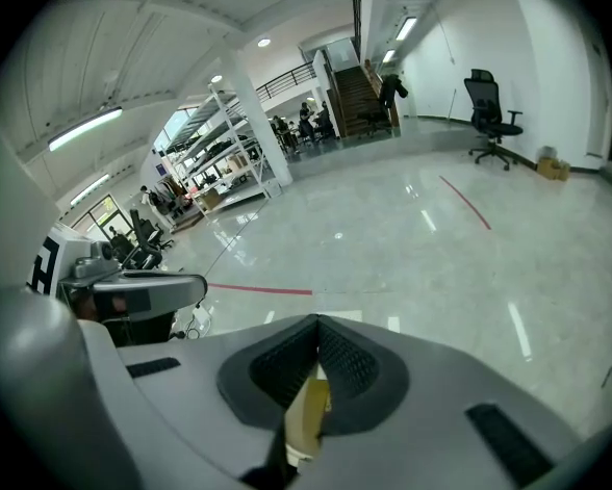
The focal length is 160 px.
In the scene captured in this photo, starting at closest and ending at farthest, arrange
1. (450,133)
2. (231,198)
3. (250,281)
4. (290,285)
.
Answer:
(290,285) → (250,281) → (450,133) → (231,198)

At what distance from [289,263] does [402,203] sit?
101.1 centimetres

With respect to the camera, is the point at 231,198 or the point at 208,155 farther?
the point at 231,198

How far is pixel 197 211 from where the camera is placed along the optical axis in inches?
162.94

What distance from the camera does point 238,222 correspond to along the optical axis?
89.09 inches

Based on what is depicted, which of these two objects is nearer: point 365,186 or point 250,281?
point 250,281

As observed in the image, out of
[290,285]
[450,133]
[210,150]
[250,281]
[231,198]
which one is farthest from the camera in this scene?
[231,198]

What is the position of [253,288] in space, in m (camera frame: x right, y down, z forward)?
(-0.371, 0.307, 1.070)

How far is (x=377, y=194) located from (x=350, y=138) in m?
2.420

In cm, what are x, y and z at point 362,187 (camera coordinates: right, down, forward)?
(61.4, -62.6, 158.6)

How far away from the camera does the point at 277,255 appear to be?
1251mm

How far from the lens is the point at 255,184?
9.710ft

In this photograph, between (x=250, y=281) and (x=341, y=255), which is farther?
(x=250, y=281)

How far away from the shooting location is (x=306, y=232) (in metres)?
1.336

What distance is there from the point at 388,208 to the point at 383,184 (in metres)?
0.503

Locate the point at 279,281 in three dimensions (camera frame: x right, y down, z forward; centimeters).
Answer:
(-17.6, 24.0, 102.3)

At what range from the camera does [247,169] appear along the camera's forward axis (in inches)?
91.05

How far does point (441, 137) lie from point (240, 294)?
123.13 inches

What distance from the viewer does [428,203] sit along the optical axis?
3.269 ft

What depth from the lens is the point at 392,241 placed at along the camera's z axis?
2.903 ft

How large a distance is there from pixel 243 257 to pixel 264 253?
10.38 inches

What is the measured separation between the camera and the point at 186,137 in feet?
8.407

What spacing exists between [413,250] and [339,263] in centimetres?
44.1
